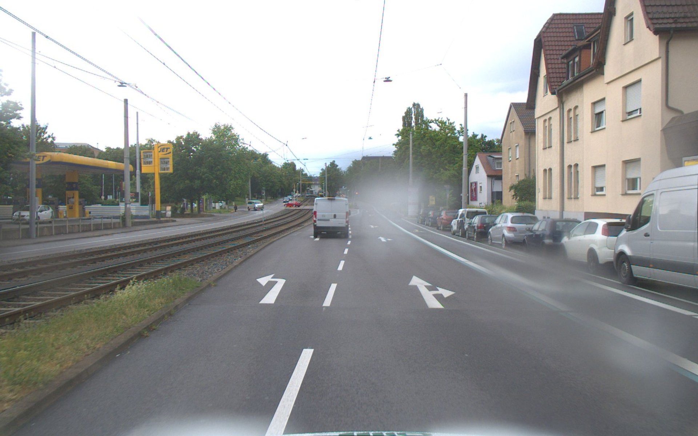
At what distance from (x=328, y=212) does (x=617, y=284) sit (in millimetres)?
20614

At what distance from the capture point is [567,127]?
35256mm

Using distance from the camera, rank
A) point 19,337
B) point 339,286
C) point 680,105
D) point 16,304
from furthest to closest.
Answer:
point 680,105
point 339,286
point 16,304
point 19,337

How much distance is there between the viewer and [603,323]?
8604 millimetres

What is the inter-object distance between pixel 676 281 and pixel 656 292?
1.38 ft

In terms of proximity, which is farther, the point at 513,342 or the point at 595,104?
the point at 595,104

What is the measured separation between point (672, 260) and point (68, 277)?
13.7 m

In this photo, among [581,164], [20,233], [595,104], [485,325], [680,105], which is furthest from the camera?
[20,233]

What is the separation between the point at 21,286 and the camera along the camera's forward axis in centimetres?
1246

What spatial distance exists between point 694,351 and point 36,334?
7664 millimetres

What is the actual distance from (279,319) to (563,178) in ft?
100

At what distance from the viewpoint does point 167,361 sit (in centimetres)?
606

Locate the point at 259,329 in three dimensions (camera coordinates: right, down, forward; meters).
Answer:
(-1.25, 1.44, 7.69)

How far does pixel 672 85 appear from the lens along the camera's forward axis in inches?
909

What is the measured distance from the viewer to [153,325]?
7.60 m

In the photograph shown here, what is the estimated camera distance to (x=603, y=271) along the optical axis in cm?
1626

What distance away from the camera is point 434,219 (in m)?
54.7

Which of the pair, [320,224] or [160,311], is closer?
[160,311]

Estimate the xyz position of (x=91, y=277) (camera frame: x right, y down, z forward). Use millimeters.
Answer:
(-6274, 1436, 14007)

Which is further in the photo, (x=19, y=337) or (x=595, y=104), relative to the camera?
(x=595, y=104)

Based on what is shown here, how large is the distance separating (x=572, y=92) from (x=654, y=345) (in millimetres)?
29801

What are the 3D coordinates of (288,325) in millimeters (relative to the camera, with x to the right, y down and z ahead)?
(-902, 1453, 8053)

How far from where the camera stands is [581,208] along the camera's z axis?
33.2 m
